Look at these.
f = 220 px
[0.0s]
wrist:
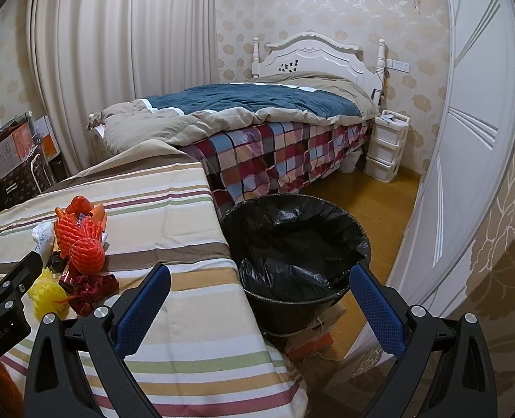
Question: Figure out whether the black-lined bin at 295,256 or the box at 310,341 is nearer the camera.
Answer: the black-lined bin

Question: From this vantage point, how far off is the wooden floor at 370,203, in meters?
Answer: 1.398 metres

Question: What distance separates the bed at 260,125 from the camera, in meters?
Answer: 0.754 metres

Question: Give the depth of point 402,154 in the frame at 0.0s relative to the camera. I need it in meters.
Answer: 1.592 metres

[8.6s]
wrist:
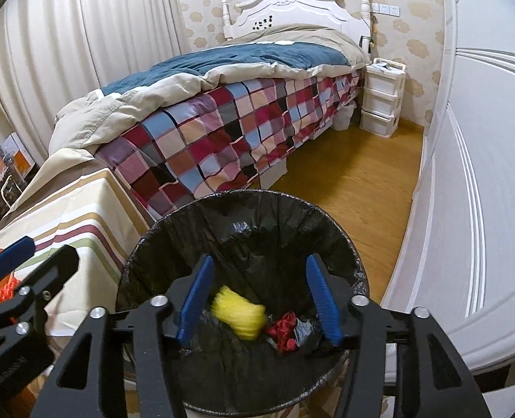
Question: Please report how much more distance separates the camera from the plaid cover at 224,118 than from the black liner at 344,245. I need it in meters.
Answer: 0.354 metres

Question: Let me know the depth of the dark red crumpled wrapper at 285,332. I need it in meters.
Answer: 0.249 metres

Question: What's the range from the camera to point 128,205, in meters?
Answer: 0.298 metres

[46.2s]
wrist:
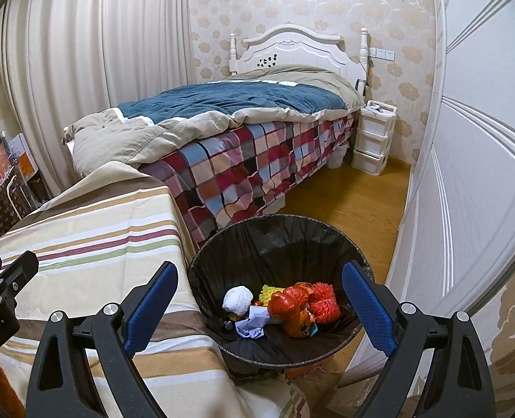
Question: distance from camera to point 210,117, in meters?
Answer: 0.572 metres

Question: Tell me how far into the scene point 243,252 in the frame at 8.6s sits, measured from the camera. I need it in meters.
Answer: 0.301 metres

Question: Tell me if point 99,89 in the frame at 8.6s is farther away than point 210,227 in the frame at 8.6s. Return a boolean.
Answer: true

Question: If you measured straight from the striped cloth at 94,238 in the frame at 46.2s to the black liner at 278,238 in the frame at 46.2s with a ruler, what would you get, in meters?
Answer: 0.313 metres

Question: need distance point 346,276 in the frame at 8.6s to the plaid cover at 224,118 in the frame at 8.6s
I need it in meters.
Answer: 0.528 metres

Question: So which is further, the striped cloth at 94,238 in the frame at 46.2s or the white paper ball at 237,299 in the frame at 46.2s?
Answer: the white paper ball

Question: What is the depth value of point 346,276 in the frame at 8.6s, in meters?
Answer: 0.201 metres

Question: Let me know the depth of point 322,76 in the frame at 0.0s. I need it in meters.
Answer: 1.661 metres

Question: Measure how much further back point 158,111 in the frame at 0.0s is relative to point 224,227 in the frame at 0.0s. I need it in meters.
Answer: 0.320 metres

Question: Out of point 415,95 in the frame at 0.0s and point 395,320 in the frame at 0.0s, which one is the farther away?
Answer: point 415,95 in the frame at 0.0s

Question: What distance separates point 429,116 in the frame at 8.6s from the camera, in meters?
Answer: 1.262 metres

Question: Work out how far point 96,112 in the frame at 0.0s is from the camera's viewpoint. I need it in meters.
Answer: 1.415 metres

